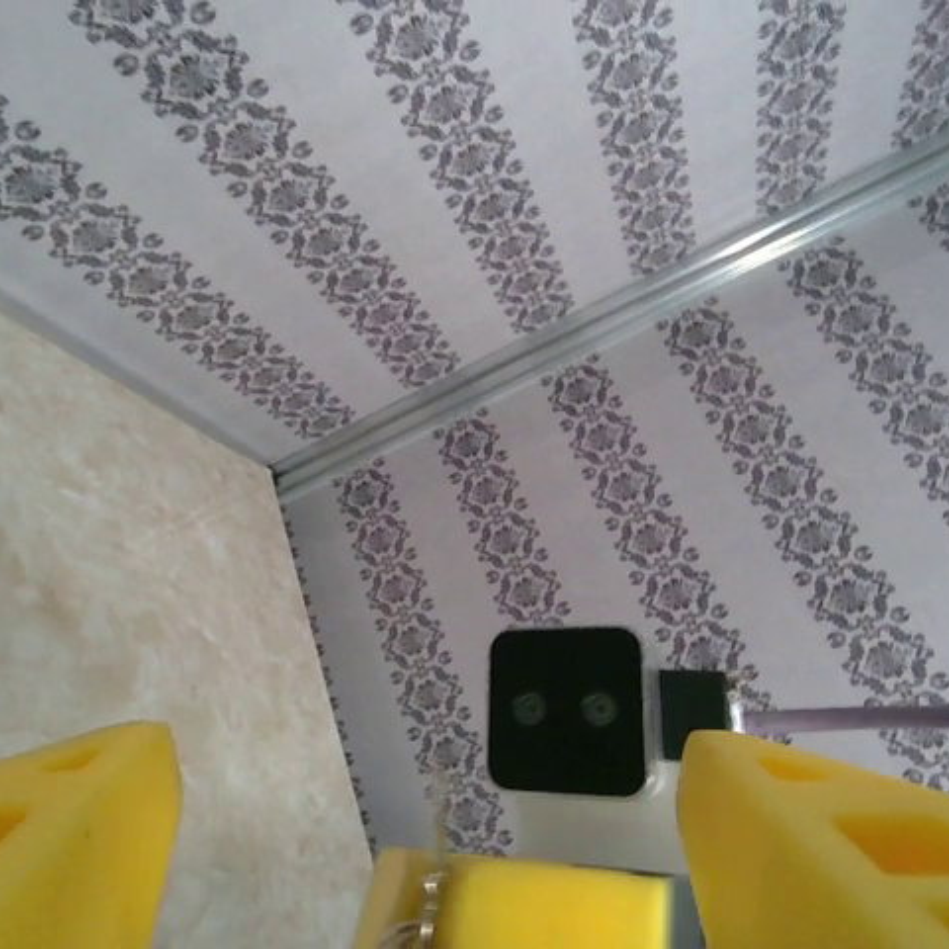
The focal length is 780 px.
**Does the hand's line of travel pass the key at pixel [437, 870] at a distance of 5 cm or less? Answer in JSON.**
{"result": true}

**What's the range from the camera to the key at pixel [437, 870]? (Unit: cm) Round it. Answer in JSON.**
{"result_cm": 11}

